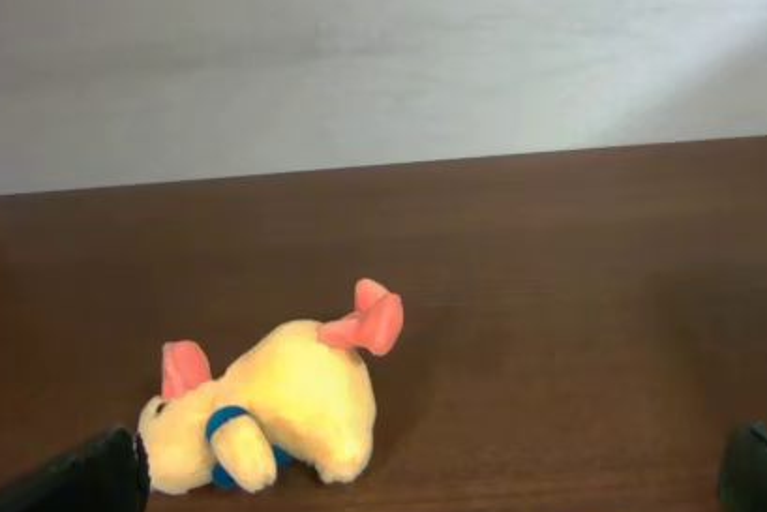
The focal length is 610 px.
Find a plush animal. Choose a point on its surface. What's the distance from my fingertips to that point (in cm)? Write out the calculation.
Where the fingertips would meet: pixel (432, 457), depth ≈ 9.5 cm
Plush animal: pixel (287, 409), depth ≈ 28.3 cm
Ahead = object depth − fingertip depth = 28.3 − 9.5 = 18.8 cm
Right of the fingertips ≈ -6.9 cm
Down from the fingertips ≈ 4.4 cm
Distance = √(ahead² + right² + down²) = √(18.8² + (-6.9)² + 4.4²) = 20.5 cm
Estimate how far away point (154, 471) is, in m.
0.292
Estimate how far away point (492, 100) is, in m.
0.591
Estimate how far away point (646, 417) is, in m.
0.311
